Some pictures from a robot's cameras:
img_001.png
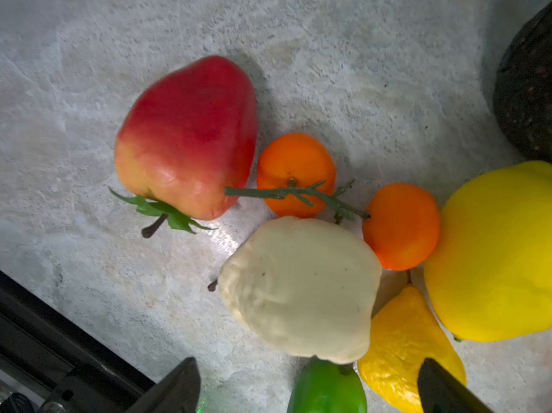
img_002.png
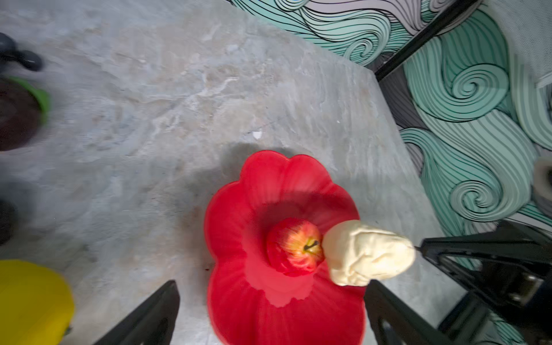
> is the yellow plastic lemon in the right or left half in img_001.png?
Right.
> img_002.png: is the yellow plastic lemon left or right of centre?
Left.
